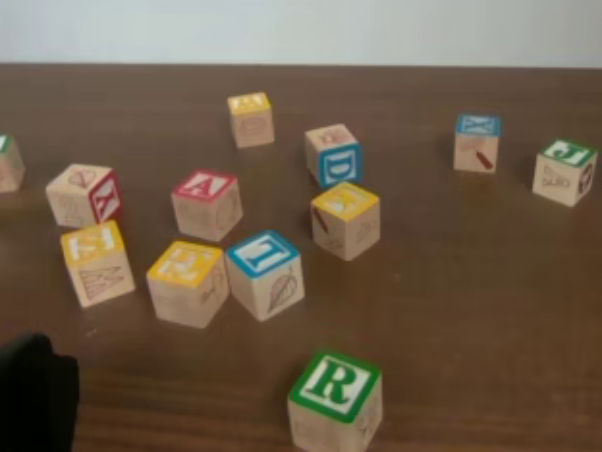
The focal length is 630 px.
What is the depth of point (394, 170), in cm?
46.2
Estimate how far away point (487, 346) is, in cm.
31.5
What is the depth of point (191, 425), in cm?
27.9
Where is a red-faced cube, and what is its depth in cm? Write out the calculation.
Pixel: (205, 194)
Edge pixels: (174, 205), (240, 205)
Size in the image = 240 - 174 = 66 px
Actual size ≈ 4.1 cm
Depth = focal length × actual size / size in the image = 630 × 4.1 / 66 = 39.1 cm
